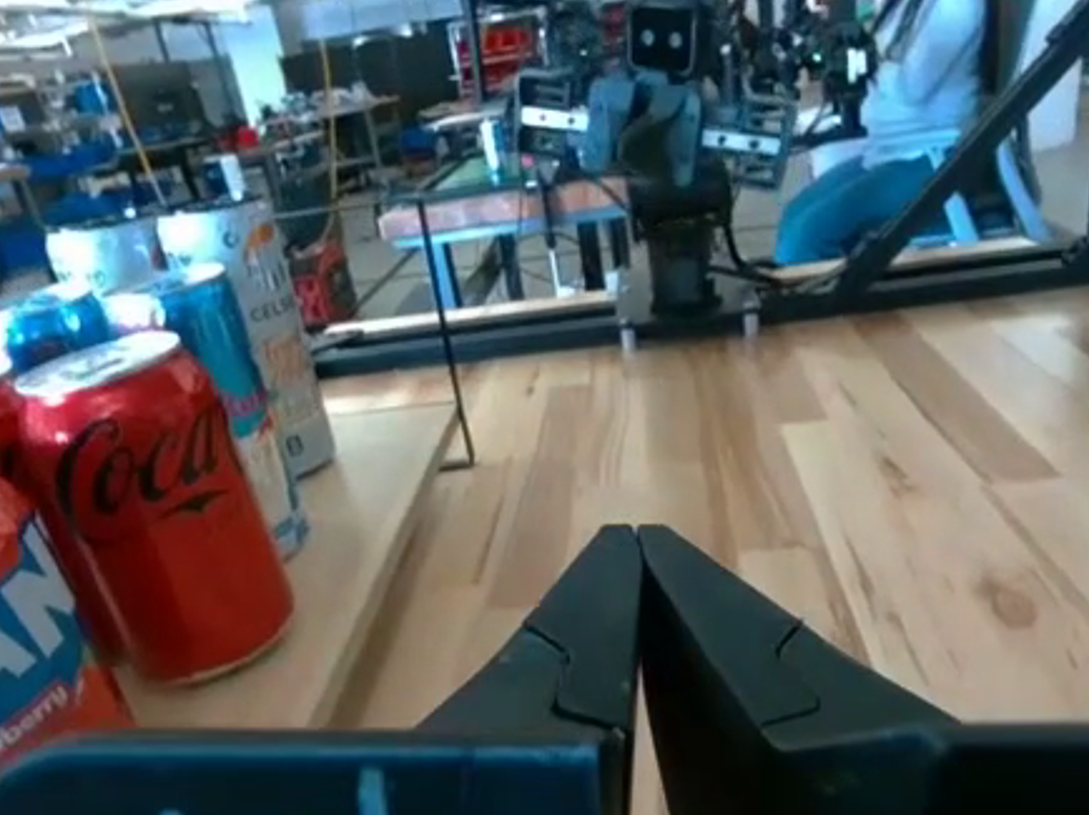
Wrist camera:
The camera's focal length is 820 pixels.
The overall length of the red can at (126, 430) works out to 12.6 cm.
Between the canned beverage at (43, 324) and the red can at (126, 430), the one that comes first in depth is the red can.
